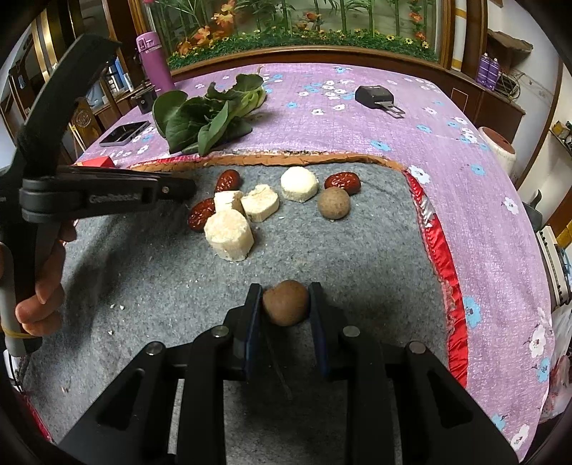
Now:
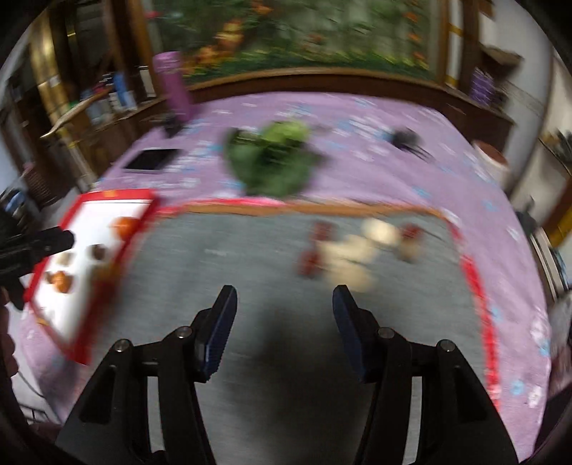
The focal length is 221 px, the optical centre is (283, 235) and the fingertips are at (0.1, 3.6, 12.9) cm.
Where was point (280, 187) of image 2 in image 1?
[205, 143]
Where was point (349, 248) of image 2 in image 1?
[254, 198]
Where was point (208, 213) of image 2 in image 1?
[139, 172]
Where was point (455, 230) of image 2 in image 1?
[417, 186]
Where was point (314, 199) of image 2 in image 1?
[236, 151]
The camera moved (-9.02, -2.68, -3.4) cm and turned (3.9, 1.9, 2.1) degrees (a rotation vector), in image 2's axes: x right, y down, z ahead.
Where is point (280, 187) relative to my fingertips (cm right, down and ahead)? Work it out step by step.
In image 1: (205, 143)
Lens distortion: too large to triangulate
Depth by eye ≈ 24.5 cm
Right of the camera = (x - centre x) × depth / focal length = (280 - 283) × 24.5 / 221 = -0.3 cm
Down from the camera = (y - centre y) × depth / focal length = (187 - 235) × 24.5 / 221 = -5.3 cm
From the fingertips = (right, down, depth) - fingertips = (-0.3, -5.3, 24.5) - (0.1, 3.6, 12.9) = (-0.4, -8.9, 11.6) cm
Between the fingers? no
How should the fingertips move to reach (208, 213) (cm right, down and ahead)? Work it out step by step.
In image 1: (139, 172)
Lens distortion: too large to triangulate
Depth by eye ≈ 24.2 cm
Right of the camera ≈ -8.6 cm
Down from the camera ≈ -2.6 cm
From the fingertips = (right, down, depth) - fingertips = (-8.6, -2.6, 24.2) - (0.1, 3.6, 12.9) = (-8.7, -6.2, 11.3) cm
Between the fingers? no
